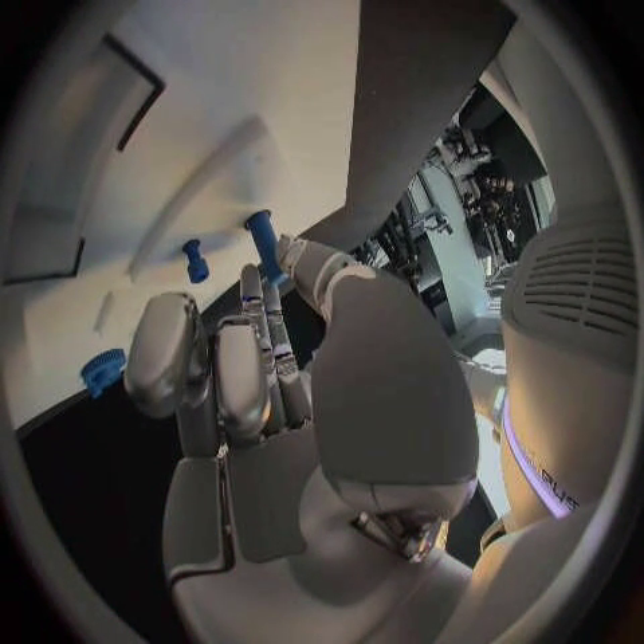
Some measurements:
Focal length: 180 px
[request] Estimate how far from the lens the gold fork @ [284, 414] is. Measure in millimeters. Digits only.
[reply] can't see any gold fork
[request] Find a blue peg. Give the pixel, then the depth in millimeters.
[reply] [264, 242], 116 mm
